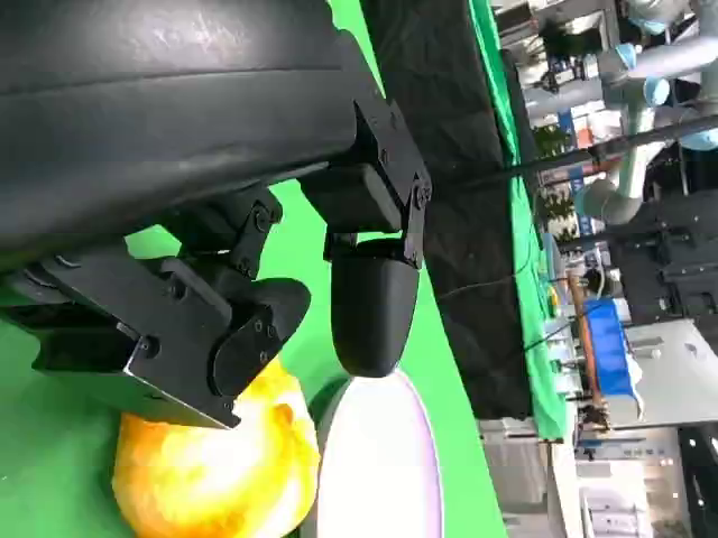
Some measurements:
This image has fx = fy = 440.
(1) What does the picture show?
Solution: A black robotic gripper hovers over a golden-brown, bread-like item and a white object on a green surface, with a cluttered workspace and robot arms in the background.
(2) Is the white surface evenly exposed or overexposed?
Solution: Overexposed
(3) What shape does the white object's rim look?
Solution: Oval
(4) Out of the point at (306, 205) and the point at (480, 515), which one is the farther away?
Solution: Checking the point at (306, 205) against the point at (480, 515), the farther from the camera turns out to be the point at (480, 515).
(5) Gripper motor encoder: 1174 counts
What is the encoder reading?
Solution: 1174 counts
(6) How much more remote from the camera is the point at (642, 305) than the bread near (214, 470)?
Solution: The camera's distance to the point at (642, 305) is greater than its distance to the bread near (214, 470) by 208 cm.
